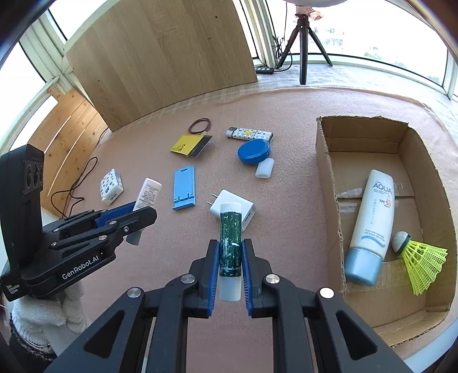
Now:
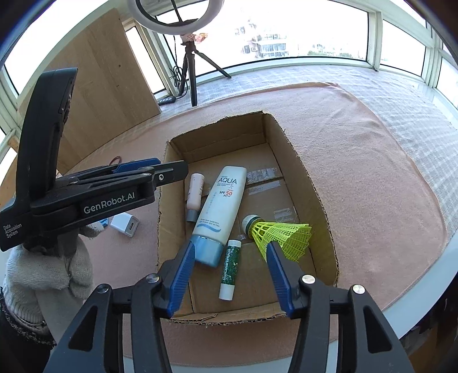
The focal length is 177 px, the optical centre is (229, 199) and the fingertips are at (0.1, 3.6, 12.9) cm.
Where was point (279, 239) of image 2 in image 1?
[438, 261]
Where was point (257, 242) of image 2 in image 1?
[411, 261]
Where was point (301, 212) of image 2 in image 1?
[429, 237]
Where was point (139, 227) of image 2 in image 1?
[256, 219]
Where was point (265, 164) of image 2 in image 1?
[399, 177]
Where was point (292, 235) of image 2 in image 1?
[444, 260]
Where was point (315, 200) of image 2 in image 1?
[452, 232]
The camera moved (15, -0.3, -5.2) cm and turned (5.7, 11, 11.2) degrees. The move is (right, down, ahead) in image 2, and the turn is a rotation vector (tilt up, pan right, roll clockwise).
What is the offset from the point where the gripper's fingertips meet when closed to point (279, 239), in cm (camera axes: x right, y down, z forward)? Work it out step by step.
In image 1: (438, 261)
Lens distortion: too large to triangulate
Estimated depth ≈ 15.4 cm
Right of the camera ≈ 4.5 cm
Down from the camera ≈ 3.6 cm
Offset = (right, down, depth) − fingertips = (4.5, 3.6, 15.4) − (0.1, 3.6, 12.9) = (4.4, 0.0, 2.5) cm
Between the fingers? no
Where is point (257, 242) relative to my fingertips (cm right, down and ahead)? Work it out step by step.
In image 1: (411, 261)
Lens distortion: too large to triangulate
Estimated depth ≈ 19.0 cm
Right of the camera = (x − centre x) × depth ÷ focal length = (257 − 229) × 19.0 ÷ 177 = 3.0 cm
Down from the camera = (y − centre y) × depth ÷ focal length = (242 − 199) × 19.0 ÷ 177 = 4.6 cm
Offset = (right, down, depth) − fingertips = (3.0, 4.6, 19.0) − (0.1, 3.6, 12.9) = (2.9, 1.0, 6.1) cm
Between the fingers? no
